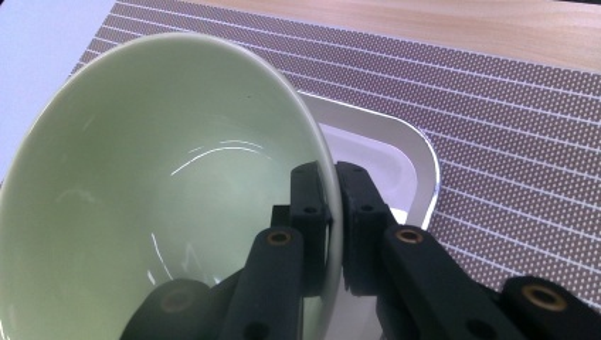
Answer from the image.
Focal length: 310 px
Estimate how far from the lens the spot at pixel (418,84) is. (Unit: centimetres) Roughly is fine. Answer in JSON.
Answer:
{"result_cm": 17}
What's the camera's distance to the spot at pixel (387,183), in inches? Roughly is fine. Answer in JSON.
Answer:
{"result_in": 6}
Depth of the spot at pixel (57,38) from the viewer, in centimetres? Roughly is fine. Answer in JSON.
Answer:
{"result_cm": 28}
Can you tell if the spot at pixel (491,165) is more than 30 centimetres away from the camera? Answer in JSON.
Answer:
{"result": false}
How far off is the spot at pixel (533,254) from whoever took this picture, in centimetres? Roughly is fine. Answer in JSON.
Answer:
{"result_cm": 13}
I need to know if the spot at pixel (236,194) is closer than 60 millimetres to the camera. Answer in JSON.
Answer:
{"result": false}
